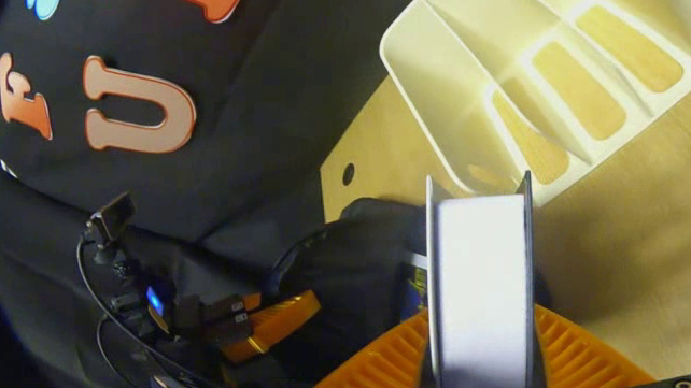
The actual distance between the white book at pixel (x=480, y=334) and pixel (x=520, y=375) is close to 2.3 cm.
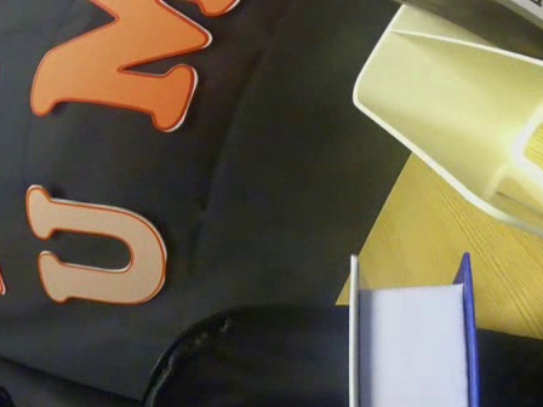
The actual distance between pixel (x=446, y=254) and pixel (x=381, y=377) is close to 38.4 cm.
